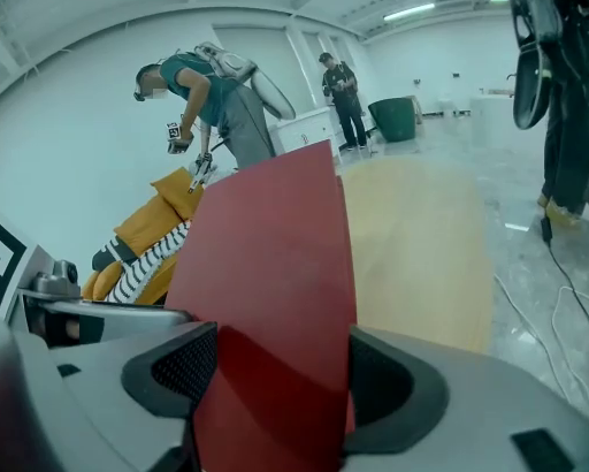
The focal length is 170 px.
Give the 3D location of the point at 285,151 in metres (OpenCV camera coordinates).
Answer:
(-0.079, -0.853, 1.645)

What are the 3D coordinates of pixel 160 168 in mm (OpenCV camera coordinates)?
(-1231, -637, 1285)

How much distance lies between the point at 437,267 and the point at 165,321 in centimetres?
30.2

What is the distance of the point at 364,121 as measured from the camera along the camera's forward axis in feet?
10.937

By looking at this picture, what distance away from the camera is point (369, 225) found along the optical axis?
330 mm

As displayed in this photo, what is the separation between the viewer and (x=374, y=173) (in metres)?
0.535

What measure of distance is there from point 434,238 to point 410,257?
60 mm

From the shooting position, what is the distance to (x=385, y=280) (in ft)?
0.722

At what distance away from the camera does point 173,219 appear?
49.96 inches

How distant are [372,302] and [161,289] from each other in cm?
126.0

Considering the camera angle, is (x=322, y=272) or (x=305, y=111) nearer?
(x=322, y=272)

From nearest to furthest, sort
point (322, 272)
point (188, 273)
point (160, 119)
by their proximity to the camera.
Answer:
1. point (322, 272)
2. point (188, 273)
3. point (160, 119)

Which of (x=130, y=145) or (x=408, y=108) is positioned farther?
(x=408, y=108)

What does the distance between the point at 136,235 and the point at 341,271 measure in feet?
5.432

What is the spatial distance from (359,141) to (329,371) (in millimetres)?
3218

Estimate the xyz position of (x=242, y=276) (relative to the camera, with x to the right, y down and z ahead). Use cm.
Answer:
(-3.0, 2.4, 9.6)

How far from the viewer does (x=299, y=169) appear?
0.381 ft

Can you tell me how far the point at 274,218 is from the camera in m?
0.105

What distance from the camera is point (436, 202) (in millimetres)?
308

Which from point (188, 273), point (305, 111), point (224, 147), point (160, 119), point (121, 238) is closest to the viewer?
point (188, 273)

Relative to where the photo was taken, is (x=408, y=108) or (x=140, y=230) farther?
(x=408, y=108)

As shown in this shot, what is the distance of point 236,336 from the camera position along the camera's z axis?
8.1cm
